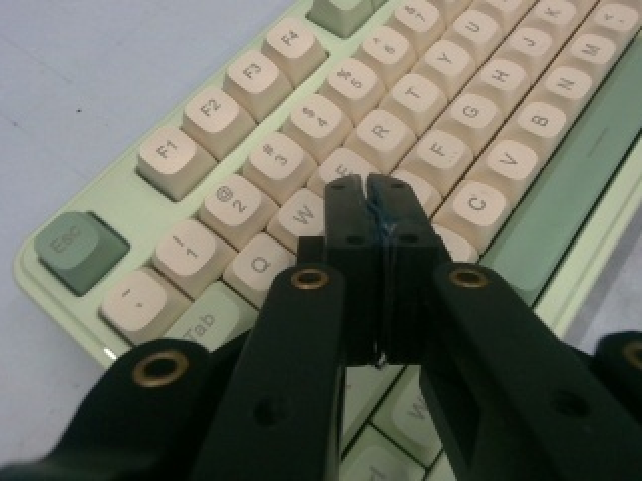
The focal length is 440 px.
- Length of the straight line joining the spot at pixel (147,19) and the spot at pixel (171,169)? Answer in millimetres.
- approximately 132 mm
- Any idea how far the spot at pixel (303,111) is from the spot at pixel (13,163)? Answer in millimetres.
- approximately 134 mm
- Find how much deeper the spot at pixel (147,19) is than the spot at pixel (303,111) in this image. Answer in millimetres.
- approximately 82 mm
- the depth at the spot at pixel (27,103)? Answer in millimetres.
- approximately 203 mm
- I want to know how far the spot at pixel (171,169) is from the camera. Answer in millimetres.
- approximately 132 mm
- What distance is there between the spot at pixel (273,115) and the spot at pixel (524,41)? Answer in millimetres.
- approximately 91 mm
